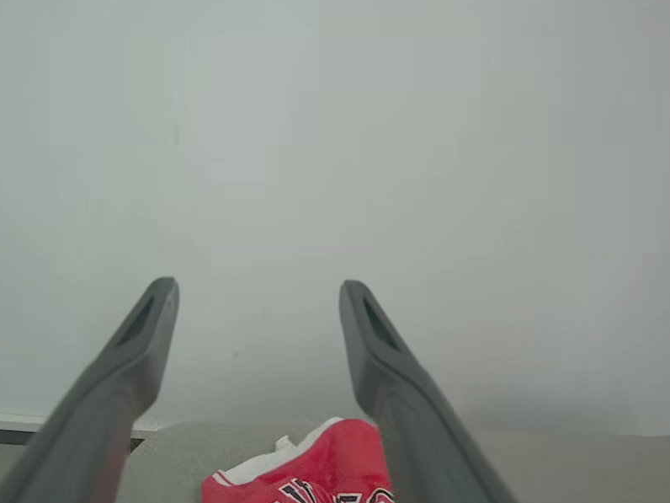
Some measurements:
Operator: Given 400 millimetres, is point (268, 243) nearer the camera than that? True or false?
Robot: false
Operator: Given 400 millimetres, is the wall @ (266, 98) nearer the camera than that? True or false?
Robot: false
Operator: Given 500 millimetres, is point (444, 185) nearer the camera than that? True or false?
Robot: false
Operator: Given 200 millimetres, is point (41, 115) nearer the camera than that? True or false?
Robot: false
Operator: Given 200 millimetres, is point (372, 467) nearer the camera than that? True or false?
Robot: false
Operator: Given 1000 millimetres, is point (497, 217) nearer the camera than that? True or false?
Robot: true
